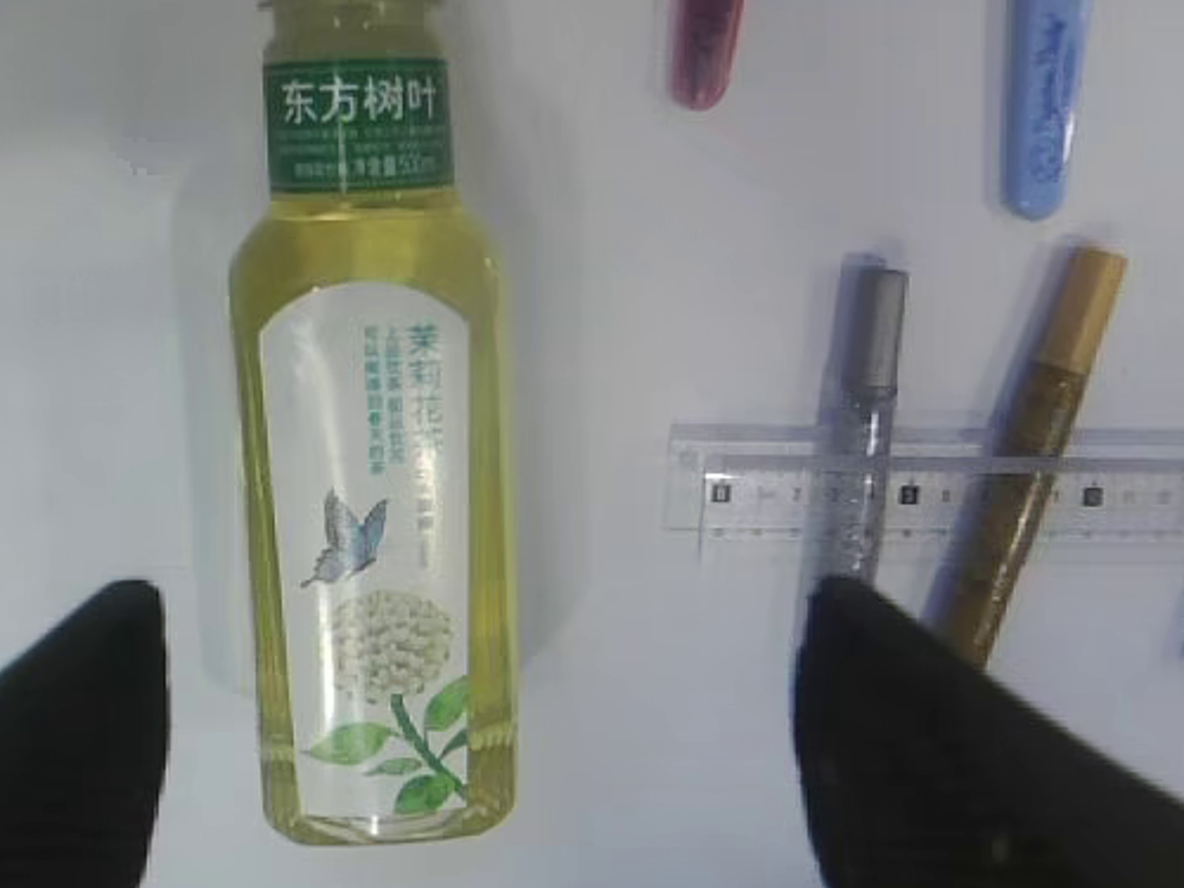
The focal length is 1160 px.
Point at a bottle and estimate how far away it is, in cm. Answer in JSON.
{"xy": [363, 285], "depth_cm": 23.7}
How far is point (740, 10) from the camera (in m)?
0.290
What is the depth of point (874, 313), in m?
0.301
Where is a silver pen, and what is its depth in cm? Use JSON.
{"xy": [853, 491], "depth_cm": 30.9}
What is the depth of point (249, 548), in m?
0.257
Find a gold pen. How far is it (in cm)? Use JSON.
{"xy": [1043, 413], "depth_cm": 30.9}
